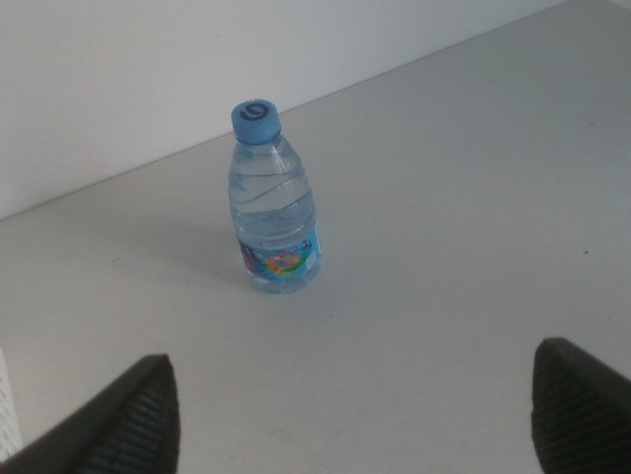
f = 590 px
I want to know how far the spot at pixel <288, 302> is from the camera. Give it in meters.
Around 0.490 meters.
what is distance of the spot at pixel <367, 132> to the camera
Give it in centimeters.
It's 63.7 centimeters away.
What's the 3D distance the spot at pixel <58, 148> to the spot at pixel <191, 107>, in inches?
I get 5.1 inches.
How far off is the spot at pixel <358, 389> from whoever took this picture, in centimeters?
The camera is 42.7 centimeters from the spot at pixel <358, 389>.
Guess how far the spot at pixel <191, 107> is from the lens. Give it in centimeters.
The spot at pixel <191, 107> sits about 61.5 centimeters away.
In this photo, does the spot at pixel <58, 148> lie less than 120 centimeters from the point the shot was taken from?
Yes.
